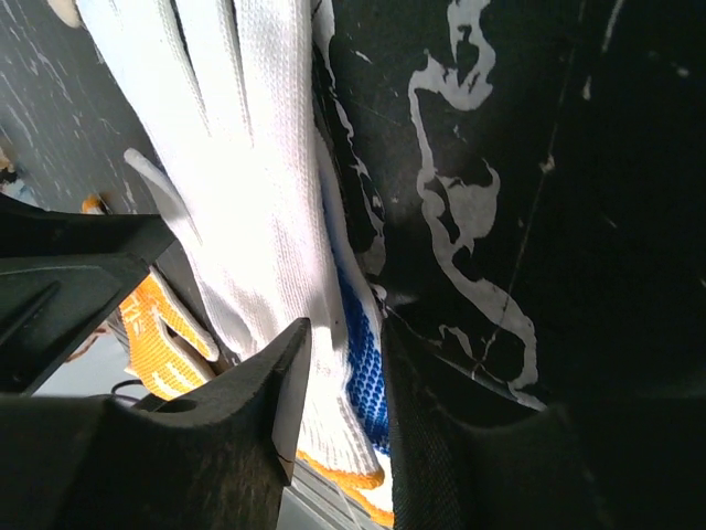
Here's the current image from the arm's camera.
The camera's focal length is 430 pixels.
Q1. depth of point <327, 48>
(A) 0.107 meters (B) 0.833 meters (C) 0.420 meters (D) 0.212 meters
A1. A

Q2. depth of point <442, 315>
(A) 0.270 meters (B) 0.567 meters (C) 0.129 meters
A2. C

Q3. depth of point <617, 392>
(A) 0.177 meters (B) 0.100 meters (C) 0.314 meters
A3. B

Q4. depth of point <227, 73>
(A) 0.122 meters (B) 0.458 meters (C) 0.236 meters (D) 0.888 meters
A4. A

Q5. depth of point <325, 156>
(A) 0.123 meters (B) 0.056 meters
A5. A

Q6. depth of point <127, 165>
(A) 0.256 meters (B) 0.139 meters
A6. A

